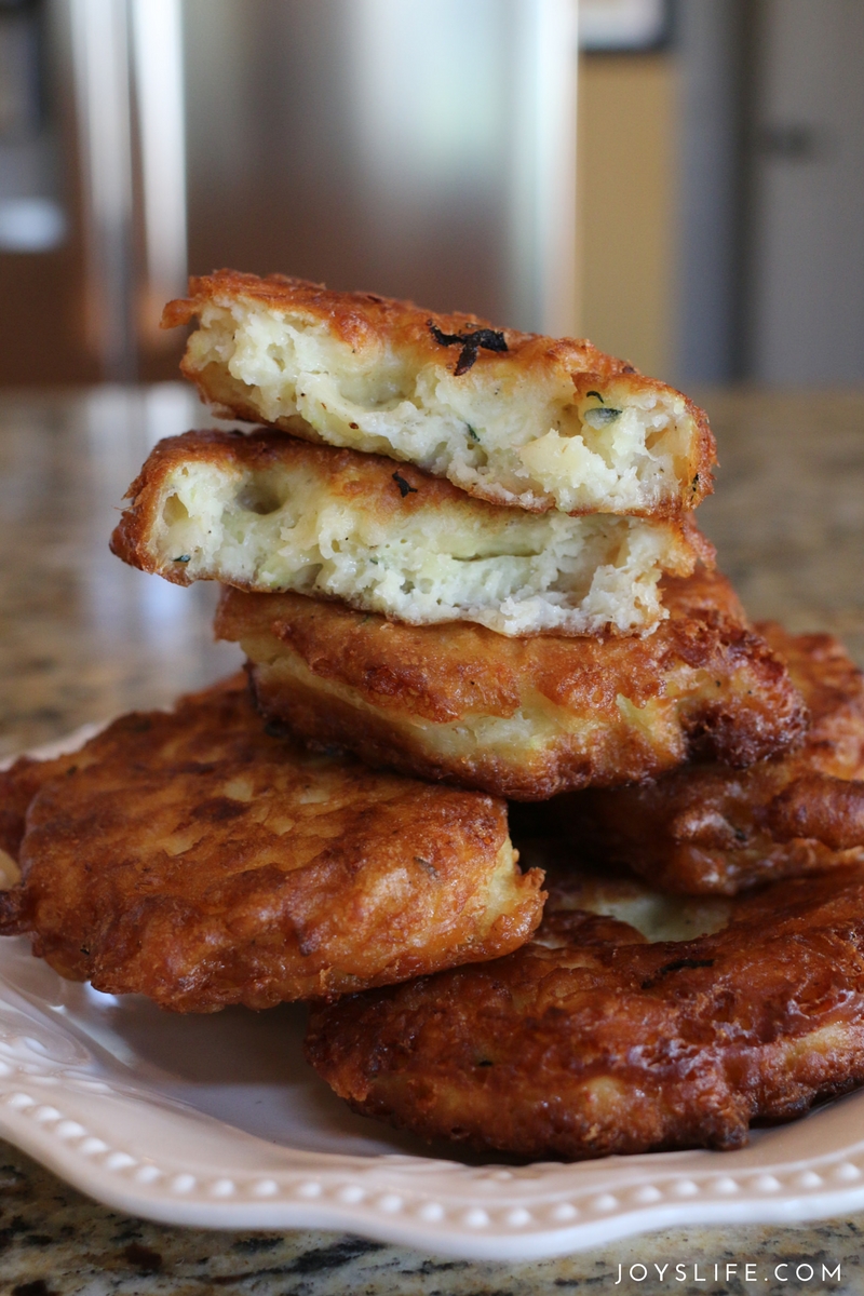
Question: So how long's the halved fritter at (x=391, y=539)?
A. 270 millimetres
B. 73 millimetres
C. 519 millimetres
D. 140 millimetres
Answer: B

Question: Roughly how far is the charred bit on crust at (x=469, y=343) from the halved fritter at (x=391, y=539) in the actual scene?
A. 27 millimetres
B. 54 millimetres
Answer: A

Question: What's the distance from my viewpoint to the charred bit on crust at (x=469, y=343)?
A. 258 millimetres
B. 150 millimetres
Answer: A

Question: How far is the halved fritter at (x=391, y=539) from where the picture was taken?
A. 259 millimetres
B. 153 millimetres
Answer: A

